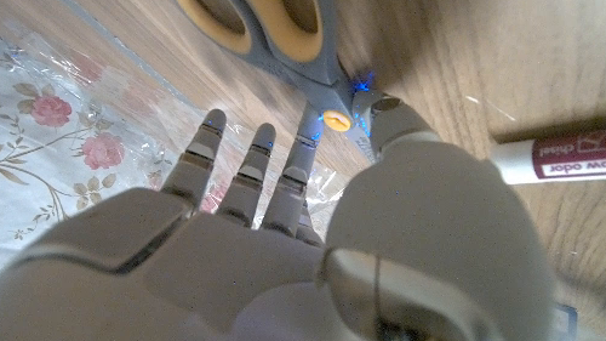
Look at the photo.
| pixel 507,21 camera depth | 8.7 cm |
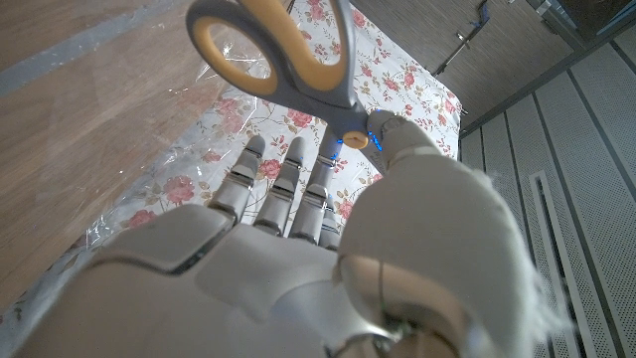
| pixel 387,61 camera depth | 94.8 cm |
